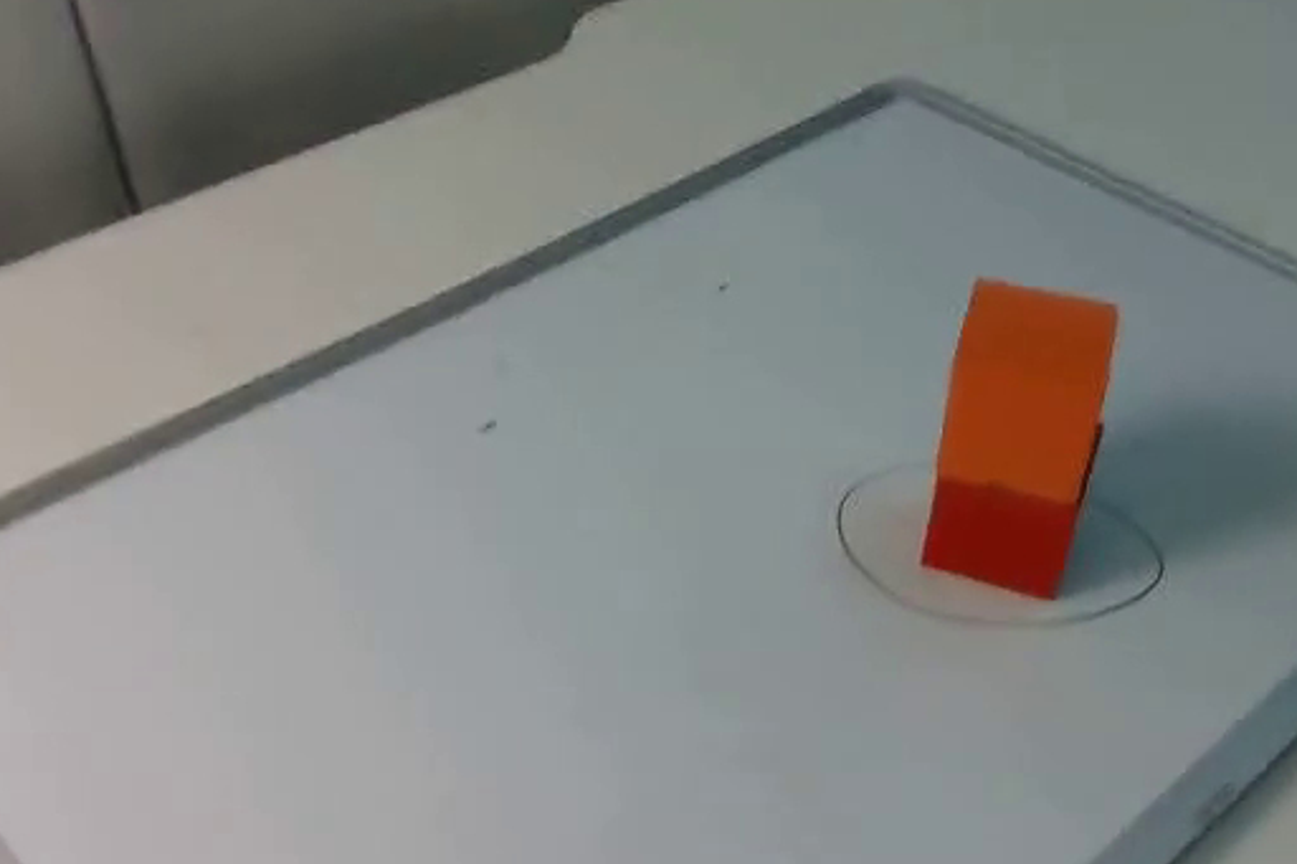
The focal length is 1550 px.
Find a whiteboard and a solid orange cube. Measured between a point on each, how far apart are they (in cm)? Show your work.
Whiteboard: pixel (411, 705), depth: about 51.3 cm
Solid orange cube: pixel (1029, 371), depth: about 49.6 cm
Offset in the image plane: about 22.9 cm
Depth offset = 51.3 - 49.6 = 1.7 cm
Distance = sqrt(offset in the image plane^2 + depth offset^2) = sqrt(22.9^2 + 1.7^2) = 23.0 cm
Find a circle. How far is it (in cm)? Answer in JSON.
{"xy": [1115, 566], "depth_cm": 57.4}
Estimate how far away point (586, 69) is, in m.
0.852
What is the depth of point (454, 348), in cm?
65.7
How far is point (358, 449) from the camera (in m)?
0.607
